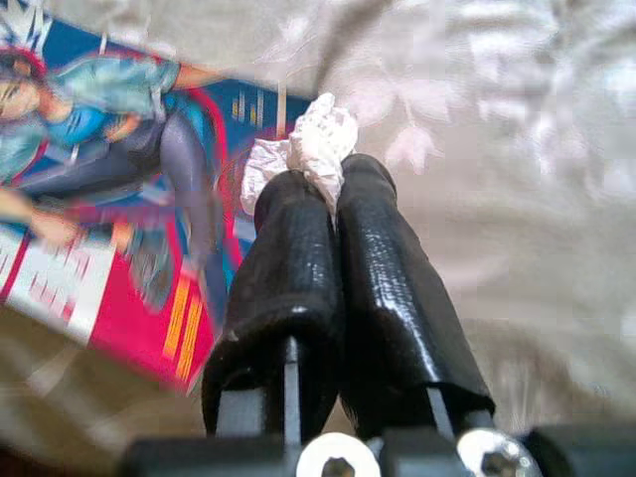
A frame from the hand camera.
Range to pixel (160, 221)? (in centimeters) 17.2 centimeters
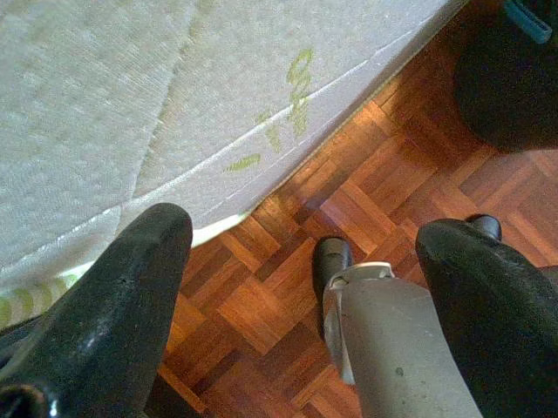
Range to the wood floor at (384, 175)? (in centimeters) 64.6 centimeters
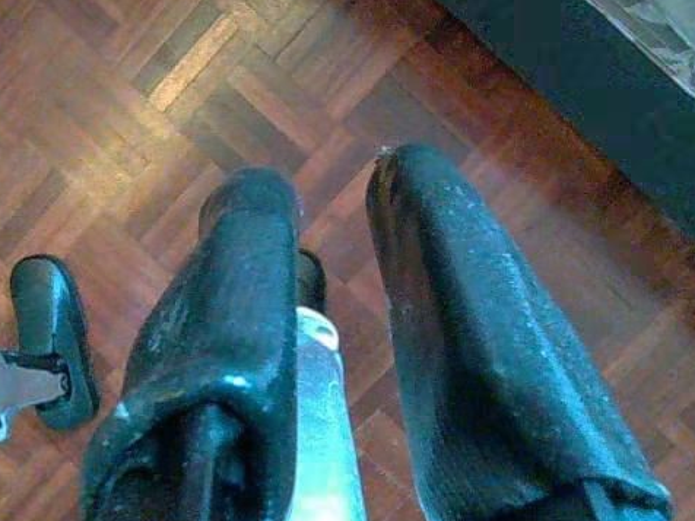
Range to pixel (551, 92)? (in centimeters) 59.2 centimeters
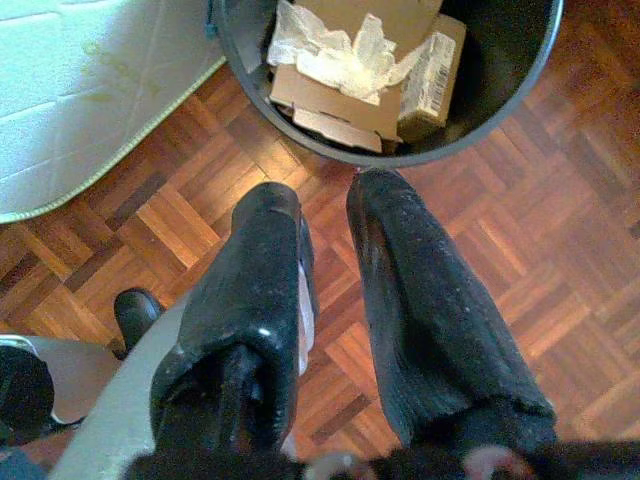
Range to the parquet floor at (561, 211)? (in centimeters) 65.2 centimeters
